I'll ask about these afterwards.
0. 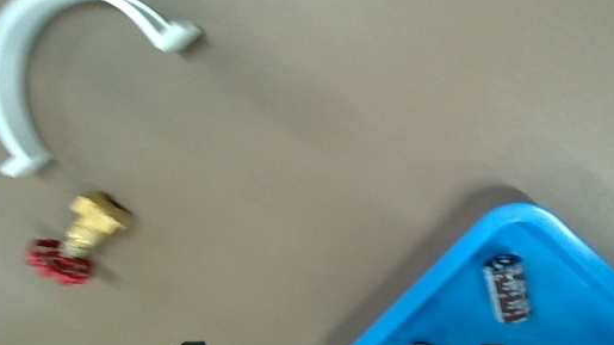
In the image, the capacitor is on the right.
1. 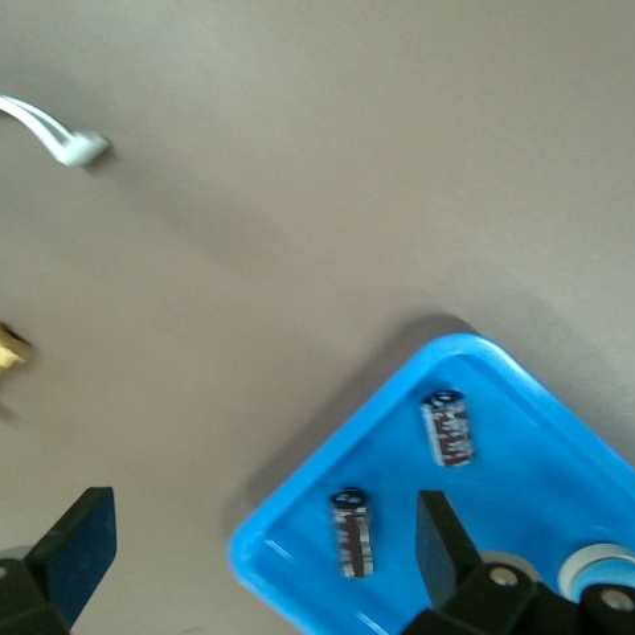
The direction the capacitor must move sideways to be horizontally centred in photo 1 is left.
